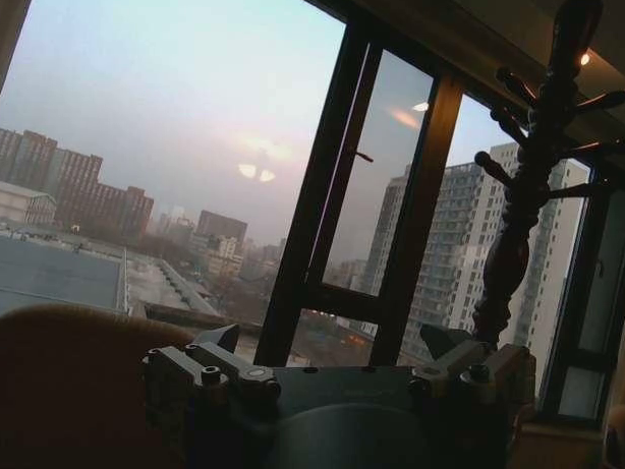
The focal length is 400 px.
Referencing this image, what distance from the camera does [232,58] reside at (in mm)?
1337

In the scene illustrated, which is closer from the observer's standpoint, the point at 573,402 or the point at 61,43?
the point at 61,43

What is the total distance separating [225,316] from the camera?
1.337m

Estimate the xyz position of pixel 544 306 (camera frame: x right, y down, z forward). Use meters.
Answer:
(1.223, 0.383, 2.130)

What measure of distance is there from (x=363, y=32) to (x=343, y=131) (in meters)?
0.405

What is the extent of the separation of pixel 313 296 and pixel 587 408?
1787 millimetres

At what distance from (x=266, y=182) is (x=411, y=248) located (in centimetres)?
74.0

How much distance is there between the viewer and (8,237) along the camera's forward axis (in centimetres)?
101.3

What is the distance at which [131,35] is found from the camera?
1168 millimetres

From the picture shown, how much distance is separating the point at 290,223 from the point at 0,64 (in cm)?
92.8

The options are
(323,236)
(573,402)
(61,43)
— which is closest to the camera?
(61,43)

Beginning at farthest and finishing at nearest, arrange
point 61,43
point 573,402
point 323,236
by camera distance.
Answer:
point 573,402
point 323,236
point 61,43

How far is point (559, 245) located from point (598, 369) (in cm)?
74.1

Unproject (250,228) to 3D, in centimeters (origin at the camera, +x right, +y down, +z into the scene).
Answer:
(-21.0, -2.0, 138.7)

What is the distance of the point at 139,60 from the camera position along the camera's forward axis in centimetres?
118.2

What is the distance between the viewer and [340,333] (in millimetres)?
1628

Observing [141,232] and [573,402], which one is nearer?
[141,232]

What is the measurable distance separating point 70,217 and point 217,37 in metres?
0.722

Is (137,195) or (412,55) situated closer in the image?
(137,195)

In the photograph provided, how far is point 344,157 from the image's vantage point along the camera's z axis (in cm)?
161.0

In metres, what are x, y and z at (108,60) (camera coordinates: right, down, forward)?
(-0.571, -0.487, 1.132)

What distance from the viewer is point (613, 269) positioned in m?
2.274

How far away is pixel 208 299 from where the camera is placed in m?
1.305
